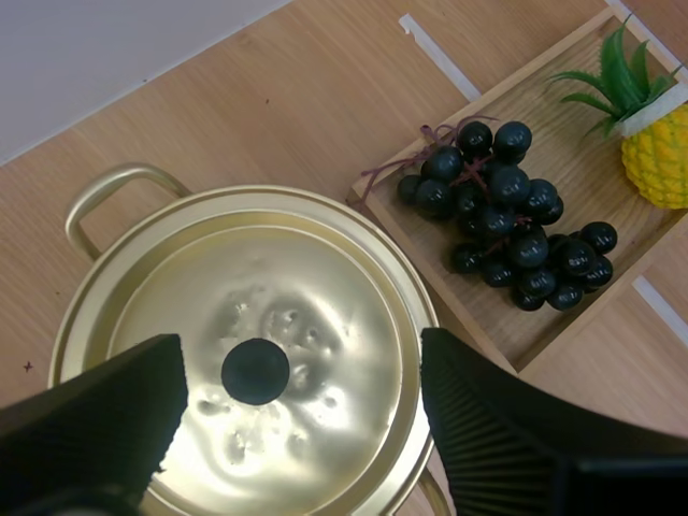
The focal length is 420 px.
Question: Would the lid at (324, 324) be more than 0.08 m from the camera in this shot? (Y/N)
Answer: Y

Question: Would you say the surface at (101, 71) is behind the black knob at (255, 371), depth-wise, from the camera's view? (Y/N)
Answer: Y

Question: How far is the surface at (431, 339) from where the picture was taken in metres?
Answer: 0.114

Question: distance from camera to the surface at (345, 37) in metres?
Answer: 0.314

